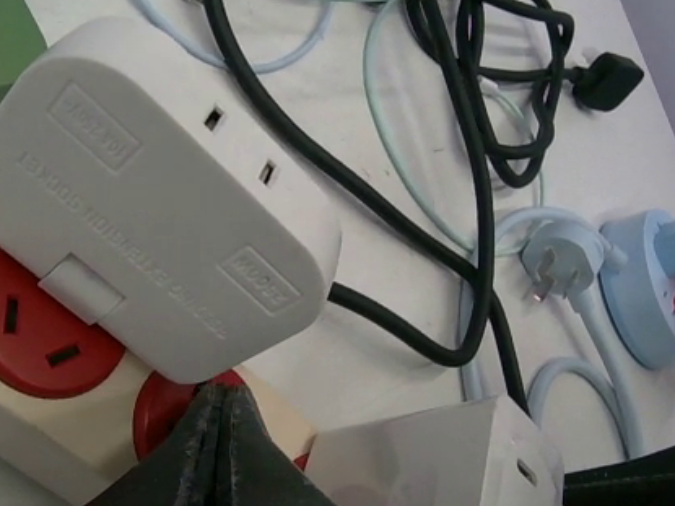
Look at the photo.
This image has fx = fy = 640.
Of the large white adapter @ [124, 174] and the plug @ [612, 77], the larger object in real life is the large white adapter.
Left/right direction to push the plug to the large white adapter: left.
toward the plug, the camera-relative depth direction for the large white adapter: farther
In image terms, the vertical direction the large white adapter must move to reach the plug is up.
